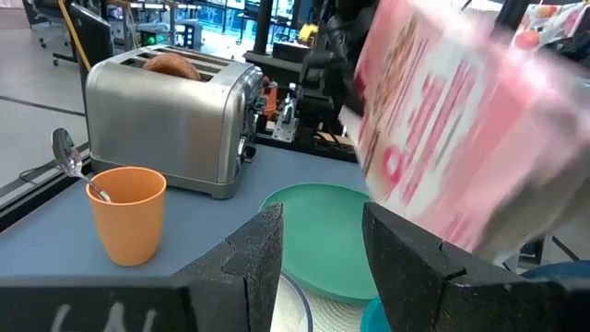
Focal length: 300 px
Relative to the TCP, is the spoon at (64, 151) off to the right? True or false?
False

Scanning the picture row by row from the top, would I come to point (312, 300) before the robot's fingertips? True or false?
False.

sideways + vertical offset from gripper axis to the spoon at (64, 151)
It's 0.243 metres left and 0.029 metres down.

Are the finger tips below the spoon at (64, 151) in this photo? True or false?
True.

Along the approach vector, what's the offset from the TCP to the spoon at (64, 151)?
0.184 metres or so.

